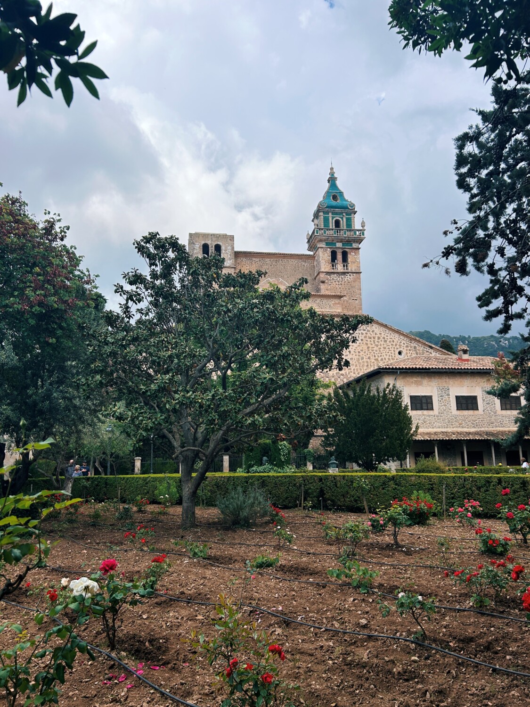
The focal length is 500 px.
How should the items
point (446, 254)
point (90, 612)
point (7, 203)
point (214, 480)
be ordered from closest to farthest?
point (90, 612), point (446, 254), point (7, 203), point (214, 480)

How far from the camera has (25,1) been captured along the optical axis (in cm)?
203

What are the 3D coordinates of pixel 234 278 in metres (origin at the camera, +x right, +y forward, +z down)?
(-0.71, 11.76, -1.76)

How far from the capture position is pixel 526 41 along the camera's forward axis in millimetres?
3887

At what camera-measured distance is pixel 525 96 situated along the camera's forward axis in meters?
5.70

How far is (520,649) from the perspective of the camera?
4211 millimetres

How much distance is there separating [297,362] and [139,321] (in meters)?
3.87

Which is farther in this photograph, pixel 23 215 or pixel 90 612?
pixel 23 215

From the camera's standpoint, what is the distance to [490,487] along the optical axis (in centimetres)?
1322

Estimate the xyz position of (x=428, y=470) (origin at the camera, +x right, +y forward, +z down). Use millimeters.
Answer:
(6056, 18609, 4332)

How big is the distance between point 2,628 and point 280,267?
4645 centimetres

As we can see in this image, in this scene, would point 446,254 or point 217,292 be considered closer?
point 446,254

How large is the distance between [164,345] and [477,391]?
20672mm

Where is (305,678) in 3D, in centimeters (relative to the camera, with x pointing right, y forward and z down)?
(31, 384, 249)

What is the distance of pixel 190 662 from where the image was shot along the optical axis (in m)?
4.20

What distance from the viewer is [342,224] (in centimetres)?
4838

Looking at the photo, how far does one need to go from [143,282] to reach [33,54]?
9463 mm

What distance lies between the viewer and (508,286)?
6105 millimetres

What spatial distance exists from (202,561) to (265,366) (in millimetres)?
4333

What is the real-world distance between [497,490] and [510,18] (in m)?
12.1

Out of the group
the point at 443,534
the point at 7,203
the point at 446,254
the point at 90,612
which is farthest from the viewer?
the point at 7,203

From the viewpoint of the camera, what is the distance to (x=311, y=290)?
4759 centimetres

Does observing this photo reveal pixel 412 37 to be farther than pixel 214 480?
No
